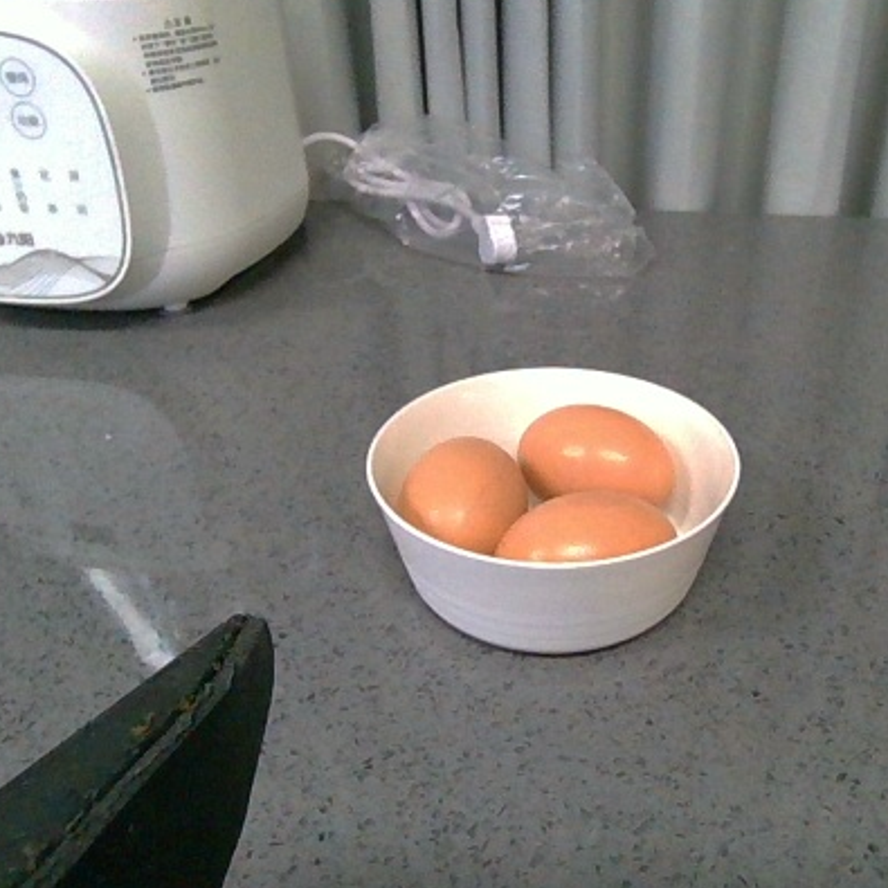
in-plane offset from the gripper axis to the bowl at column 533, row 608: Left: 0.012 m, then down: 0.094 m
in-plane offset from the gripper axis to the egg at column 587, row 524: Right: 0.003 m, then down: 0.078 m
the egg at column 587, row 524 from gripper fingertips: 0.156 m
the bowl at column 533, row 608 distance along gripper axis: 0.117 m
